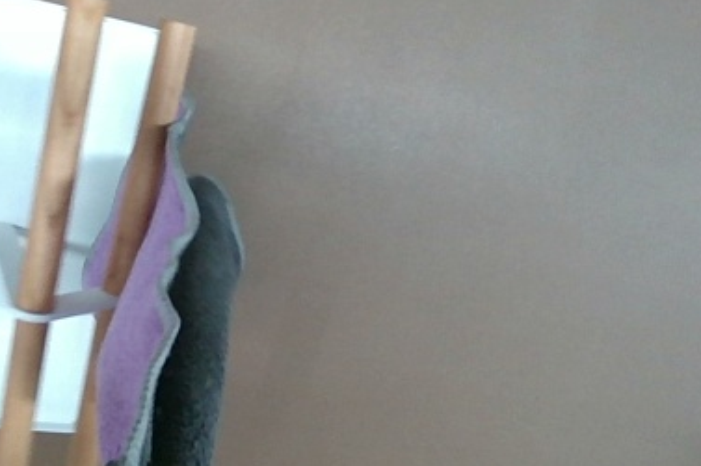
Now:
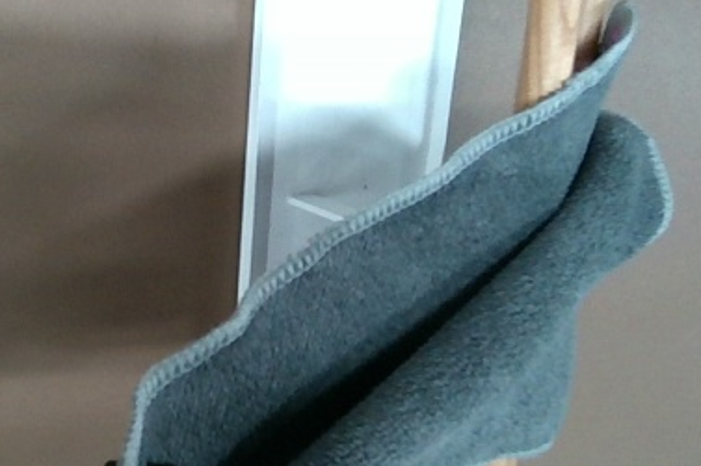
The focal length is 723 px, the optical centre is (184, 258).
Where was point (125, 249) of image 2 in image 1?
out of view
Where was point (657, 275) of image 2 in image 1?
[381, 364]
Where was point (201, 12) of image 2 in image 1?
out of view
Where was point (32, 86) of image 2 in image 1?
out of view
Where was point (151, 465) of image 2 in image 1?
on the gripper
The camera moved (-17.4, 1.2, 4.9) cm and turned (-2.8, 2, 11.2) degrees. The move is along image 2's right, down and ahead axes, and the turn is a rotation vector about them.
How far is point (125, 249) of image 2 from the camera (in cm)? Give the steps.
In image 1: out of view, so can't triangulate
Estimated depth ≈ 31.6 cm
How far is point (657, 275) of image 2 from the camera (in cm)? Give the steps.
In image 1: (381, 364)
Lens distortion: small
Corrected for the turn = (381, 364) rotated by (2.8, -2, -11.2) degrees = (367, 290)
Shift in x = 367 − 657 = -290 px
Pixels from centre = 367 − 184 = 183 px
Depth = (focal length × move right − pixels from centre × move ahead) ÷ shift = (723 × (-17.4) − 183 × 4.9) ÷ (-290) = (-12580.2 − 896.7) ÷ (-290) = -13476.9 ÷ (-290) = 46.5 cm
